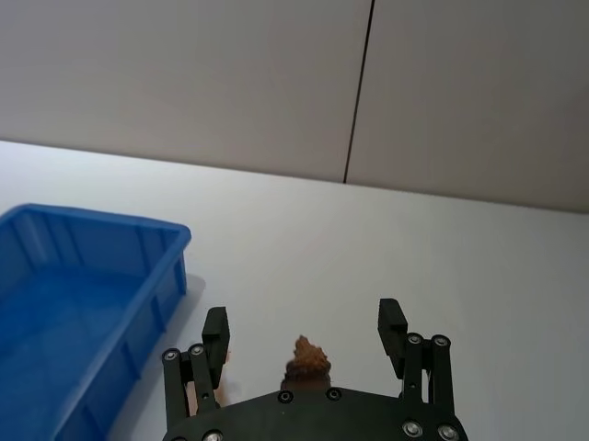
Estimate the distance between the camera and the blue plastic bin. Roughly 35.1 centimetres.
